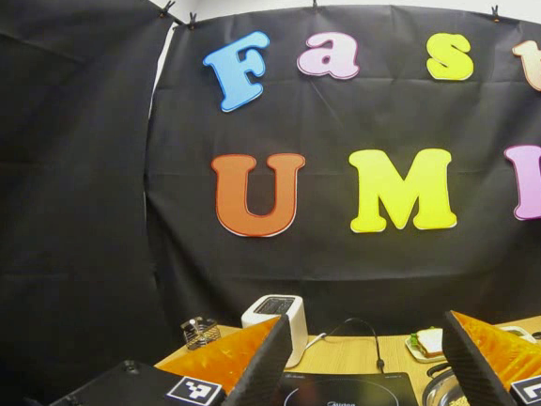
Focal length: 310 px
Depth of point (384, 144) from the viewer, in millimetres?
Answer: Approx. 921 mm
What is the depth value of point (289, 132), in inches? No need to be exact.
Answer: Approx. 39 in
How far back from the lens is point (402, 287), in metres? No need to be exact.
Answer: Approx. 0.85 m
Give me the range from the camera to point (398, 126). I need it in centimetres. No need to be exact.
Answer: Approx. 91 cm
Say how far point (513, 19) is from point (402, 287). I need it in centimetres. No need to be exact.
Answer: Approx. 145 cm
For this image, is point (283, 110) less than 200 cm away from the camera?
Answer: Yep
